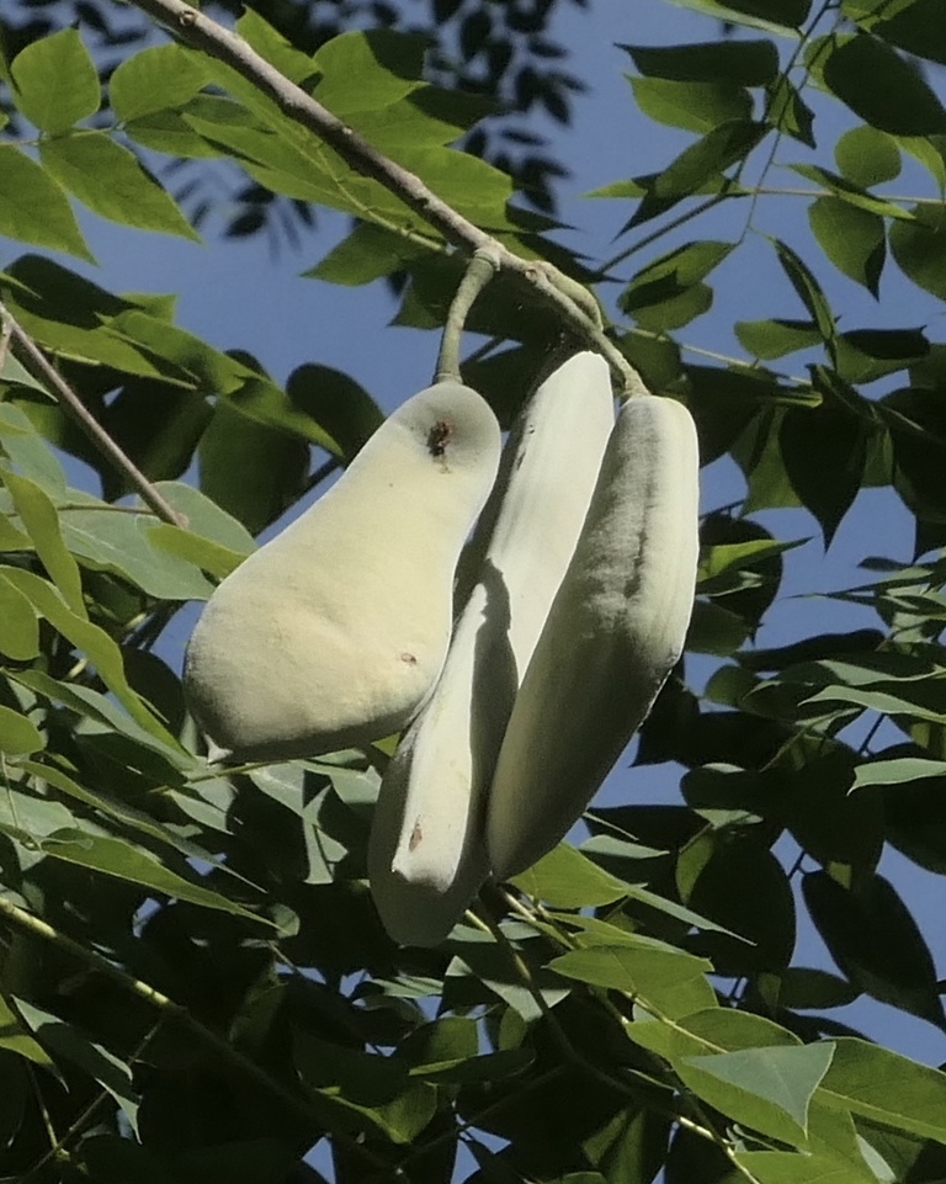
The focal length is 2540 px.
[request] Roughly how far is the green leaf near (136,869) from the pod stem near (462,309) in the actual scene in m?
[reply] around 0.176 meters
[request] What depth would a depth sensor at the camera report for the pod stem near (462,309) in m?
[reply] around 0.611 meters
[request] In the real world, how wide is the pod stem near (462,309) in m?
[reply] around 0.005 meters
